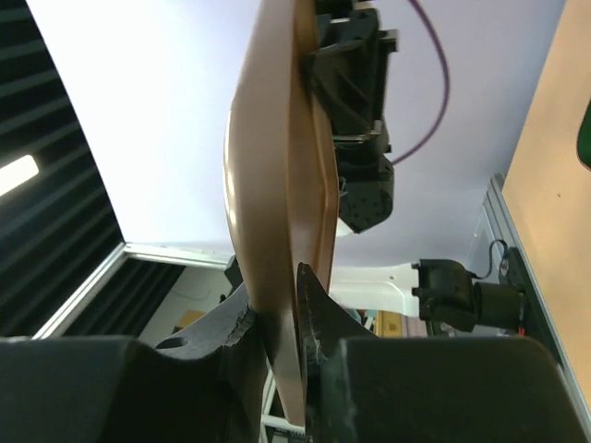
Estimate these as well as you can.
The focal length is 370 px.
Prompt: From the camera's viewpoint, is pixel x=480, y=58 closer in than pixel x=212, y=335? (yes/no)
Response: no

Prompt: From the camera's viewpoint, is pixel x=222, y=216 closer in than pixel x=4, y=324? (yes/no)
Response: yes

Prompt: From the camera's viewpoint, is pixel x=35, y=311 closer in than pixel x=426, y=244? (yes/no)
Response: no

